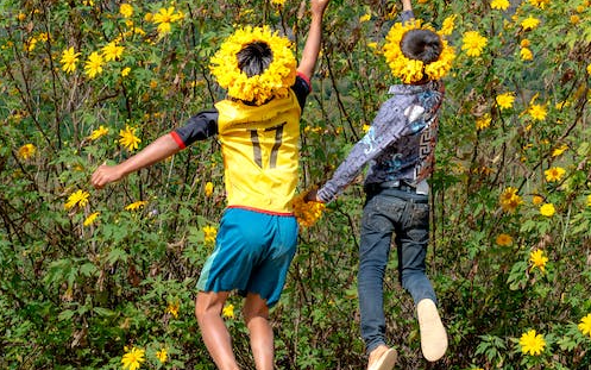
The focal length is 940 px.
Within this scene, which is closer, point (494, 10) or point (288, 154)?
point (288, 154)

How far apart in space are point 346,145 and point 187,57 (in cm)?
89

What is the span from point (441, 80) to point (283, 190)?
3.48 feet

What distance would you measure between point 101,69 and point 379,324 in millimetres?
1742

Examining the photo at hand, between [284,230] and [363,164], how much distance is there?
42cm

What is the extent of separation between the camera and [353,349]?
15.4ft

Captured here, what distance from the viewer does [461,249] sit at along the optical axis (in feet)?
15.4

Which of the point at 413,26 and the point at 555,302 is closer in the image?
the point at 413,26

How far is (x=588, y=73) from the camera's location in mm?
4479

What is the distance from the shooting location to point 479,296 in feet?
15.4

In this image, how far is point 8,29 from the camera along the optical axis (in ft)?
15.7

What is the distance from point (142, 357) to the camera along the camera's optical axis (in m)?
4.49

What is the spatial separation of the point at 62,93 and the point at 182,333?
4.69ft

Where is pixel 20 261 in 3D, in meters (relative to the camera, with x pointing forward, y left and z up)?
(4.71, 1.36, -0.37)

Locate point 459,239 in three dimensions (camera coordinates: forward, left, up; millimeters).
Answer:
(4696, -820, -272)

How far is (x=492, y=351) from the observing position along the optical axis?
4.38 meters

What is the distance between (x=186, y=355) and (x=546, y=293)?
178 centimetres

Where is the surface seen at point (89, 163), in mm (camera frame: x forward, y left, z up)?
(4320, 940, 99)

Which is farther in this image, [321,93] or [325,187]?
[321,93]

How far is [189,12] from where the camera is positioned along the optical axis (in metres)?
4.60

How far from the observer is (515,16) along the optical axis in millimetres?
4541
